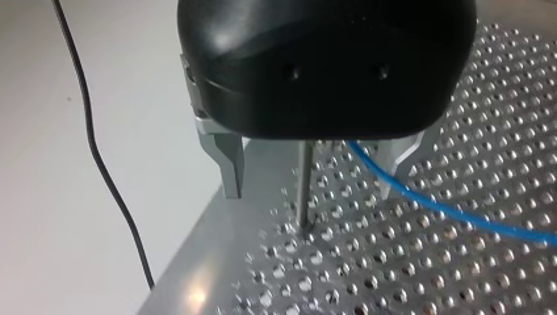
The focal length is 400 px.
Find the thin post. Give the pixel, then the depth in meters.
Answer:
(304, 190), 0.251 meters

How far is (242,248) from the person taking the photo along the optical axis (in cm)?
28.7

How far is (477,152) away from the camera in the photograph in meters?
0.330

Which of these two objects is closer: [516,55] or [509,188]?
[509,188]

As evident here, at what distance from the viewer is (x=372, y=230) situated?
11.53 inches

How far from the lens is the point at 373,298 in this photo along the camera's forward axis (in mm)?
267

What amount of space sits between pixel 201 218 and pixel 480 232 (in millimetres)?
205

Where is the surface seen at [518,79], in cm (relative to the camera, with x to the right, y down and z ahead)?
(22.1, -8.5, 37.6)

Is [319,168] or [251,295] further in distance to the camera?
[319,168]

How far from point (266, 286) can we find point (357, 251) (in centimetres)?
7.0

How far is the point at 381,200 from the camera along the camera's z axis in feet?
1.005

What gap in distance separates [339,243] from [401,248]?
4.4 centimetres

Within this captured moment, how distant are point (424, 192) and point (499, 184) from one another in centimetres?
6.0

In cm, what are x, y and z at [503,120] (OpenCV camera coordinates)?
(19.2, -4.3, 34.8)

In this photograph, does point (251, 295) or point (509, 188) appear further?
point (509, 188)

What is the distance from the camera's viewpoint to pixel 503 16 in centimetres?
42.5

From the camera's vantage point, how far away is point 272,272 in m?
0.278

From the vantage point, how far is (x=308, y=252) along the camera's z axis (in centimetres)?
28.4
